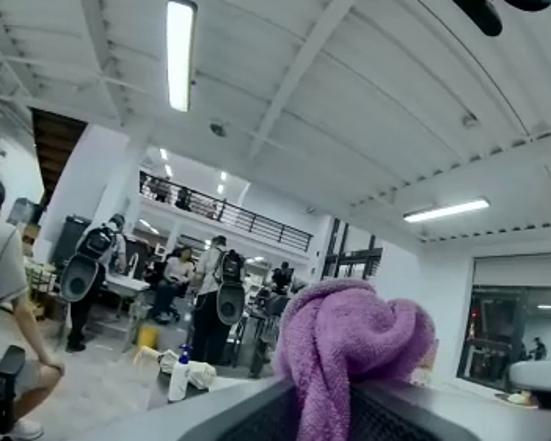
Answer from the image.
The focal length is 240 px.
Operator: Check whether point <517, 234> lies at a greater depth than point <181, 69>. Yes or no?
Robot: Yes.
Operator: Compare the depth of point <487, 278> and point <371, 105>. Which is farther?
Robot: Point <487, 278>.
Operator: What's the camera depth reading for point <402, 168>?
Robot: Approximately 8.5 feet.
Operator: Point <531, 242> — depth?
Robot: Somewhere near 8.0 feet.
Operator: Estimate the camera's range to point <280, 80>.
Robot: I'd estimate 6.8 feet.
